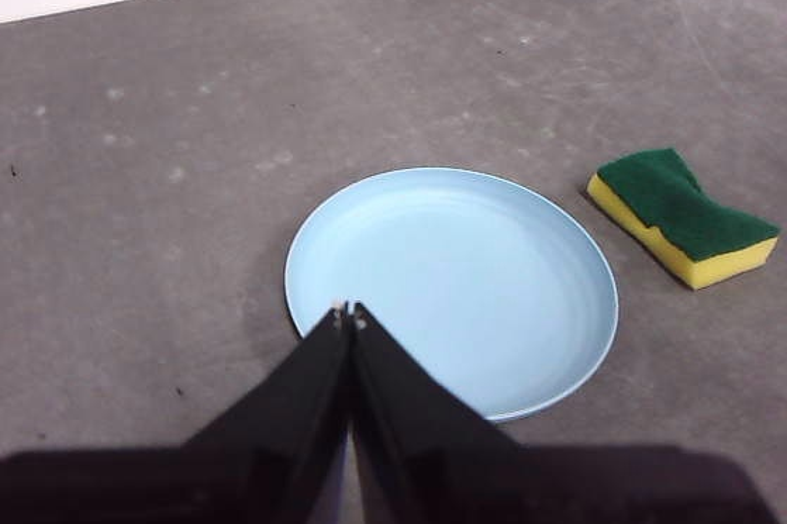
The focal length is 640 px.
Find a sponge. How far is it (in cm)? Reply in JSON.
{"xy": [683, 214], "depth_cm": 43.4}
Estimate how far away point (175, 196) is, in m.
0.49
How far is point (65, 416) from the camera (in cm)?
35.5
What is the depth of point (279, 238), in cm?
45.9
